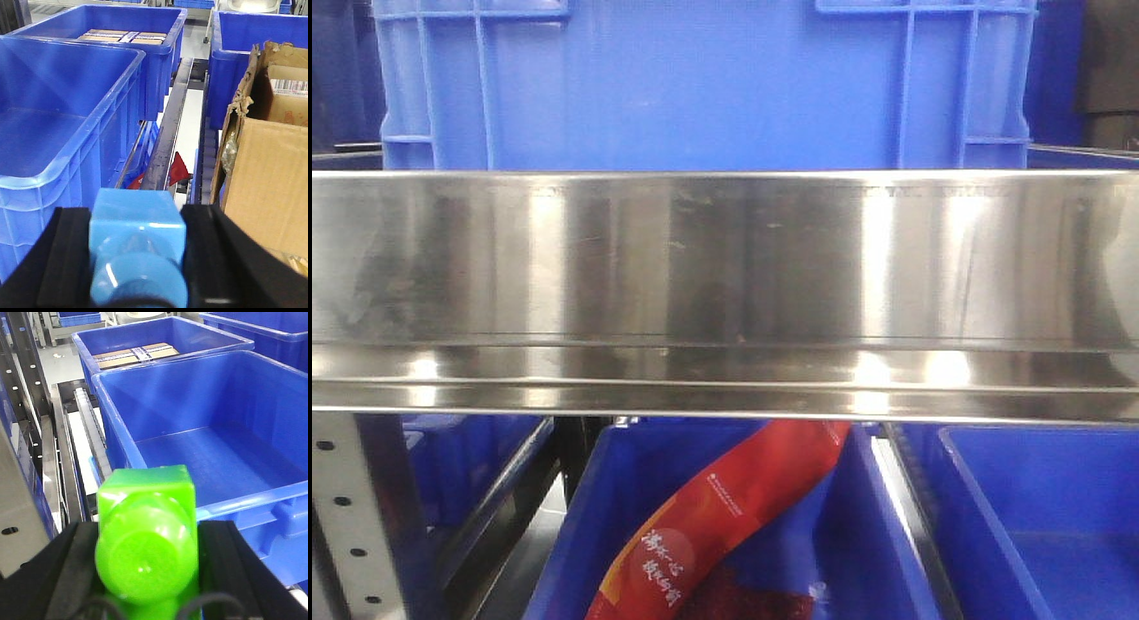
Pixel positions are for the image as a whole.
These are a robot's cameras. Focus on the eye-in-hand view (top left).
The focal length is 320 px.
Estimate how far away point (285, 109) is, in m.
0.41
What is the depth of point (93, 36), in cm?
101.1
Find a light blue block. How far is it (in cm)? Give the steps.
Pixel: (138, 247)
Edge pixels: (89, 248), (184, 248)
Size in pixels = 184 - 89 = 95 px
True size ≈ 2.8 cm
Depth = focal length * true size / size in pixels = 320 * 2.8 / 95 = 9.4 cm
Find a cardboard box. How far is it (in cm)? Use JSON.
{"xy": [288, 161], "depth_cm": 29.5}
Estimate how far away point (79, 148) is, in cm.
30.9
